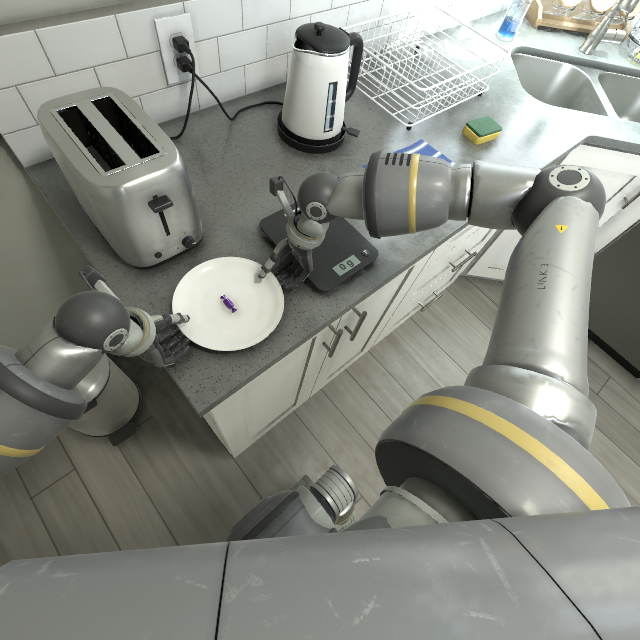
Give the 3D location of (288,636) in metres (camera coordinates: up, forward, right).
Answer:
(-0.093, 0.106, -0.009)

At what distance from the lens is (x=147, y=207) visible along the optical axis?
0.57m

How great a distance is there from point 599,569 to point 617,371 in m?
2.22

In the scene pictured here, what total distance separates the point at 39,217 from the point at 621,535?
115.7 centimetres

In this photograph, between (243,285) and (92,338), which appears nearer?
(92,338)

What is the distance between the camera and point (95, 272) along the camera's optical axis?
46.0cm

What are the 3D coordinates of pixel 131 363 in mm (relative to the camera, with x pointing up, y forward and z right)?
(-183, 1512, -792)

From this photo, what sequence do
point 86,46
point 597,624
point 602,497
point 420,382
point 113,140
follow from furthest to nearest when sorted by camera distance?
point 420,382 > point 86,46 > point 113,140 > point 602,497 > point 597,624

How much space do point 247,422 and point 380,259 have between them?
1.871 ft

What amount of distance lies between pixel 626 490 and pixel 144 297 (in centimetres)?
202.2

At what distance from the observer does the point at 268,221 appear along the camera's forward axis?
763 millimetres

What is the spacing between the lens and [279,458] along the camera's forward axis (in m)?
1.42

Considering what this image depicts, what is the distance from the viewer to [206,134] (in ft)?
2.92

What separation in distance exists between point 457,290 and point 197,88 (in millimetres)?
1538

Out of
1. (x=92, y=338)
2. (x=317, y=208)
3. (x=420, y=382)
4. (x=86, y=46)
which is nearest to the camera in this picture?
(x=92, y=338)

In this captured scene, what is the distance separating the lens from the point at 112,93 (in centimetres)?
62.3

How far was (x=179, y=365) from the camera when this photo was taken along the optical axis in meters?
0.61

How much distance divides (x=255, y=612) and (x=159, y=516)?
1.42 metres

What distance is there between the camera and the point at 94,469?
131.2cm

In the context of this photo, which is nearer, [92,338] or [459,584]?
[459,584]

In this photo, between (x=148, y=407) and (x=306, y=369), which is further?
(x=148, y=407)

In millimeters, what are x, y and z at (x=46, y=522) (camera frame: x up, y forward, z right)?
(-686, 1220, -927)

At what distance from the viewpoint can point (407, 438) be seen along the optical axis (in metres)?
0.28
